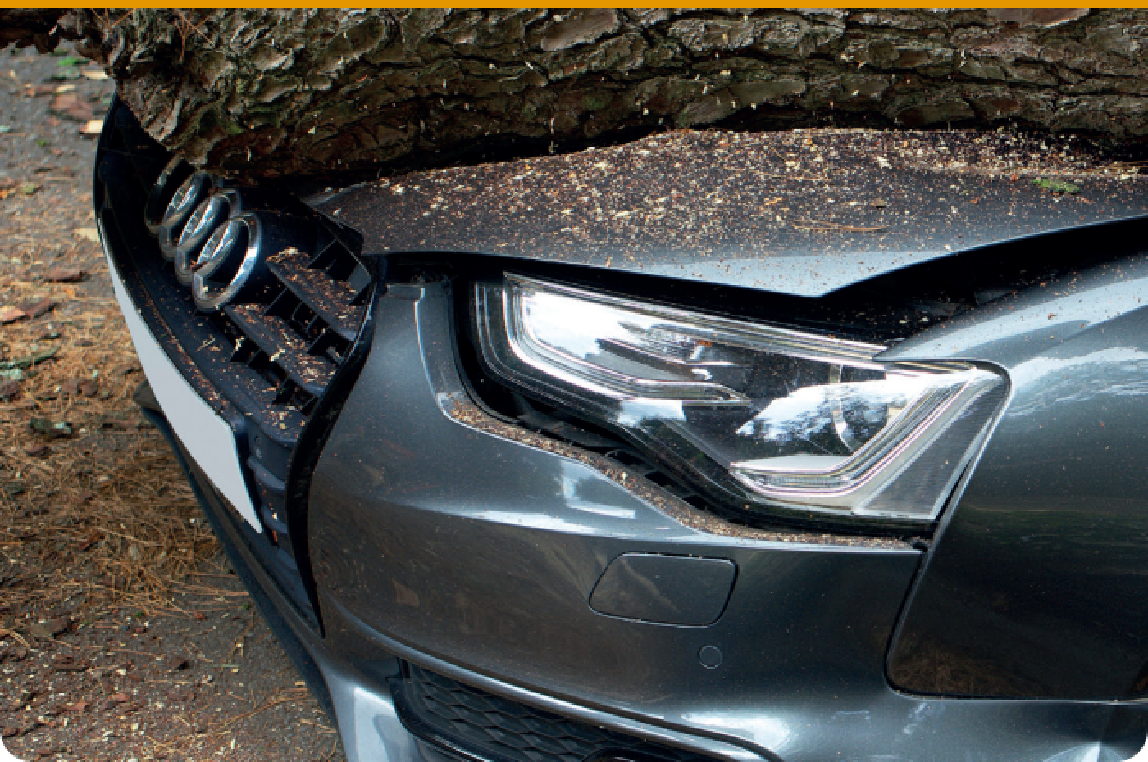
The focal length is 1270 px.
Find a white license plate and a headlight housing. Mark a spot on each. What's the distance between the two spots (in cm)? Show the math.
White license plate: pixel (189, 410), depth ≈ 154.8 cm
Headlight housing: pixel (747, 402), depth ≈ 118.2 cm
Difference across the image ≈ 62.9 cm
Depth difference = 154.8 - 118.2 = 36.6 cm
Straight-line distance = √(difference across the image² + depth difference²) = √(62.9² + 36.6²) = 72.8 cm
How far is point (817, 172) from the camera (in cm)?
129.8
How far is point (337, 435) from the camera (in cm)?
129.3
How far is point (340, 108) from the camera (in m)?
1.424
